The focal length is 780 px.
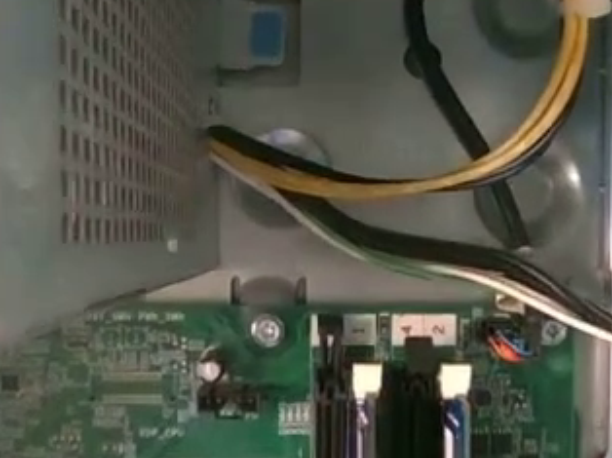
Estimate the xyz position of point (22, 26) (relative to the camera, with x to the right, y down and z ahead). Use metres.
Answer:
(-0.023, -0.016, 0.063)

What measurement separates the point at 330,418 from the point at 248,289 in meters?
0.04

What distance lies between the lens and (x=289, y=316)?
0.20m

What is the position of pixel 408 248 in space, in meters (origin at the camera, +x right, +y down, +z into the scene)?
(0.026, 0.005, 0.192)

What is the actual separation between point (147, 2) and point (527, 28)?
0.13m

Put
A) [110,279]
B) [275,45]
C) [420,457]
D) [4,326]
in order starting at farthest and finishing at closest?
[275,45]
[420,457]
[110,279]
[4,326]

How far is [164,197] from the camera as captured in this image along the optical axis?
0.420 ft

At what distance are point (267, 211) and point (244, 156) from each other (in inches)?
1.20

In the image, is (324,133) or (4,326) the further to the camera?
(324,133)

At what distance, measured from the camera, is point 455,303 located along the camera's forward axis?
199 mm

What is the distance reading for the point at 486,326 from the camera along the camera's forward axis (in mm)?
189

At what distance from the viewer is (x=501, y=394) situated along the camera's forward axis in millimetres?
196

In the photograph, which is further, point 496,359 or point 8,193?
point 496,359

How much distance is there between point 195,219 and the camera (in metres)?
0.16

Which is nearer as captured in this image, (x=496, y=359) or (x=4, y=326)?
(x=4, y=326)

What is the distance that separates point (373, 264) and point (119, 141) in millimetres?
116

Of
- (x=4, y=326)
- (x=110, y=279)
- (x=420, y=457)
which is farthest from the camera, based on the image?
(x=420, y=457)

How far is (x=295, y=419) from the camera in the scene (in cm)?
19.6

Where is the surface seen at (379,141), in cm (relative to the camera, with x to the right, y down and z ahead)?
(2.0, -2.3, 20.7)

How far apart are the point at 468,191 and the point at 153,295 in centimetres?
8.8

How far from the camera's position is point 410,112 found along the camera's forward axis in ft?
0.68

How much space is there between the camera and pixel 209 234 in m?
0.18

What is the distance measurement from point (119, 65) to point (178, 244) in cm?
4.8
